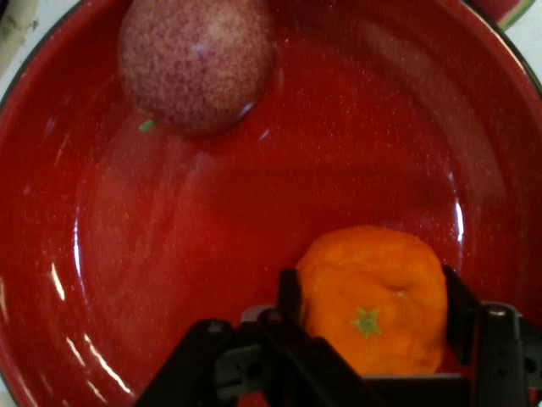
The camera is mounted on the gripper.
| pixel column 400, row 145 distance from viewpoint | 0.23 m |
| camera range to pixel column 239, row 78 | 0.20 m |
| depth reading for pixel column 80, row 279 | 0.25 m |
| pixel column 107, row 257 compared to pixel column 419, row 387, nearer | pixel column 419, row 387 |
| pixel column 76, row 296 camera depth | 0.24 m |
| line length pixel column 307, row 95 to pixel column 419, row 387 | 0.16 m |
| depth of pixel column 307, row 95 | 0.24 m |
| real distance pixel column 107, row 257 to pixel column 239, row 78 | 0.11 m |
